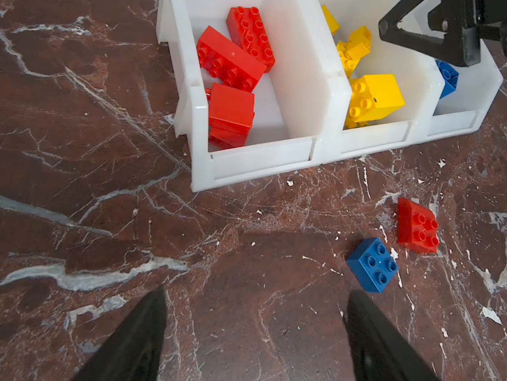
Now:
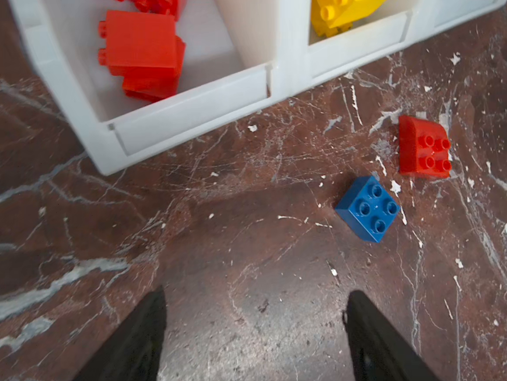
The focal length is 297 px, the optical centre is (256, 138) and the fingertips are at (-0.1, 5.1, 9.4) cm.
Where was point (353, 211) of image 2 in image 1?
[362, 262]
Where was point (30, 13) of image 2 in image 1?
[195, 77]
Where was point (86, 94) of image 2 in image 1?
[205, 132]
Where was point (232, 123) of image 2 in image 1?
[275, 176]
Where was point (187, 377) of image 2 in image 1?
[219, 377]
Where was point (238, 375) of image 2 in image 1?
out of view
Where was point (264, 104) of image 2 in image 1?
[303, 165]
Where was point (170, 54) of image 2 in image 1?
[248, 118]
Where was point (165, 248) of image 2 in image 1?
[217, 262]
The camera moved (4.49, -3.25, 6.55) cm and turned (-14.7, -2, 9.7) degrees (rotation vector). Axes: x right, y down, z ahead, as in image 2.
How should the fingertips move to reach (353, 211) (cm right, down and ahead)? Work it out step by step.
Match in image 1: (362, 262)
Lens distortion: small, but non-square pixels can throw off triangulation
Depth by eye ≈ 20.7 cm
Right of the camera ≈ 6.8 cm
Down from the camera ≈ 4.8 cm
From the fingertips = (right, down, depth) − fingertips = (6.8, 4.8, 20.7) − (-0.1, 5.1, 9.4) = (6.9, -0.3, 11.3) cm
Between the fingers? no
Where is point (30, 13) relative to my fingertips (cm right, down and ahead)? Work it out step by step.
Match in image 1: (195, 77)
Lens distortion: small
Corrected for the turn = (195, 77) rotated by (14.7, 2, -9.7) degrees = (184, 4)
Shift in x = 184 − 30 = 154 px
Pixels from centre = 184 − 256 = -72 px
Depth = (focal length × move right − pixels from centre × move ahead) ÷ shift = (297 × 4.49 − (-72) × 6.55) ÷ 154 = (1333.53 − (-471.6)) ÷ 154 = 1805.13 ÷ 154 = 11.7 cm
Right of the camera ≈ -8.9 cm
Down from the camera ≈ -4.6 cm
From the fingertips = (right, down, depth) − fingertips = (-8.9, -4.6, 11.7) − (-0.1, 5.1, 9.4) = (-8.8, -9.7, 2.3) cm
Between the fingers? no
